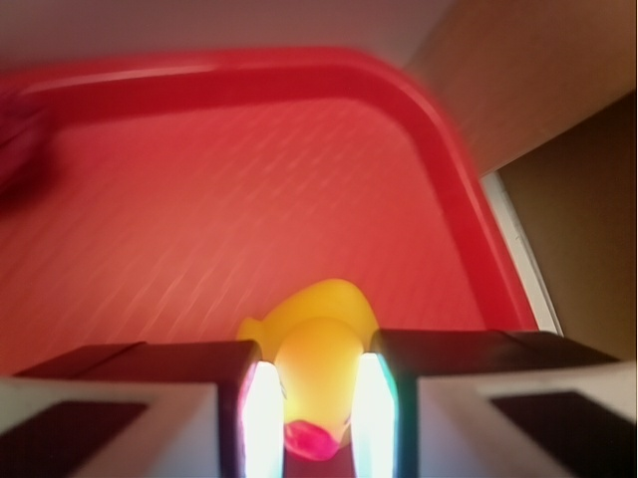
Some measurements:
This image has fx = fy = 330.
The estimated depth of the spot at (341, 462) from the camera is 0.115 metres.
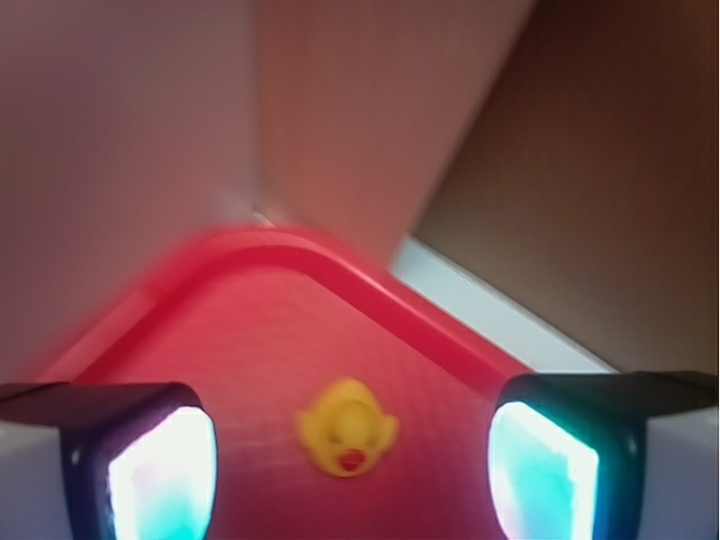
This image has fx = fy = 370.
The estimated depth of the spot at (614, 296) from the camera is 0.162 metres.
